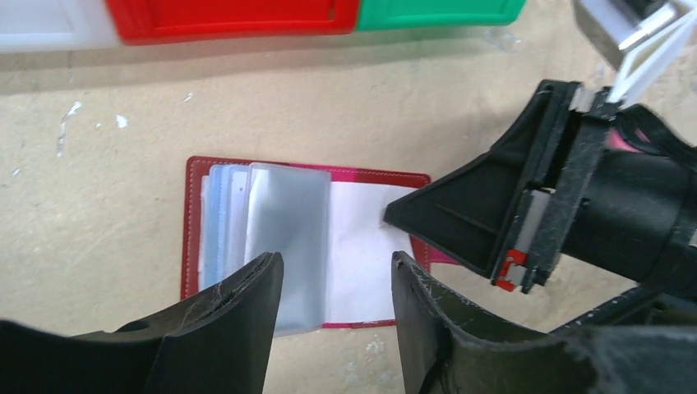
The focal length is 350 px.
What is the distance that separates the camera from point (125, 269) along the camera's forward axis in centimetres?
19.0

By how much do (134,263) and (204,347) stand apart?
0.15m

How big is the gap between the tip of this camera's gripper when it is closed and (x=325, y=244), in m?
0.07

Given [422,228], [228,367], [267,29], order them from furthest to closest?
[422,228] > [267,29] > [228,367]

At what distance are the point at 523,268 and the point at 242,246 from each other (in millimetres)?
145

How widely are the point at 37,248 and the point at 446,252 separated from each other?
21.5cm

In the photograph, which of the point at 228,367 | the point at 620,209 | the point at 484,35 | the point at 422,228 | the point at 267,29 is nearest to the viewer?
the point at 228,367

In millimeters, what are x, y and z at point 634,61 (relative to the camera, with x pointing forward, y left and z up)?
(148, -119, 59)

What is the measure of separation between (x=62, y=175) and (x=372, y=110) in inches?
7.11

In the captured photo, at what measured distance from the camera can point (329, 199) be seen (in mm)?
226

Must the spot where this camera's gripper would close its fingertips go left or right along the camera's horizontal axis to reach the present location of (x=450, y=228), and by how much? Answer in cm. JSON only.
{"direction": "right", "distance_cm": 6.3}

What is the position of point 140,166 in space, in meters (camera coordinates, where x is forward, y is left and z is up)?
(0.193, 0.117, 0.019)

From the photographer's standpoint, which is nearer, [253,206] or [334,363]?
[253,206]

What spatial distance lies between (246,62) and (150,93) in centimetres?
5.7

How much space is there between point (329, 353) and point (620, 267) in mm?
170

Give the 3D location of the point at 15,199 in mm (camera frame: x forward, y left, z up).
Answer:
(174, 169, 1)

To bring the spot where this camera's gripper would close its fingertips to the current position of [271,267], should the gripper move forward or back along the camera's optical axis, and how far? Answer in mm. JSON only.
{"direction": "back", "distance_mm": 22}

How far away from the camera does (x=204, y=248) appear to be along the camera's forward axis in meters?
0.20

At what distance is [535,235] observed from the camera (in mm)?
155

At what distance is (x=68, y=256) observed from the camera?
18.2 cm

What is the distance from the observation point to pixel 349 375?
9.27 inches

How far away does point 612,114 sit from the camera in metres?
0.14

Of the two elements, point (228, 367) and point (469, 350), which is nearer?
point (469, 350)

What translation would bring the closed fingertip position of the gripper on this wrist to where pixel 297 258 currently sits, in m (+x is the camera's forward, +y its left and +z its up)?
(0.062, 0.025, -0.010)

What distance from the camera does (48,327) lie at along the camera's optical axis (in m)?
0.18

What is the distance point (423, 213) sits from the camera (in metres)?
0.21

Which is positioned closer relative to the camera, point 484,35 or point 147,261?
point 147,261
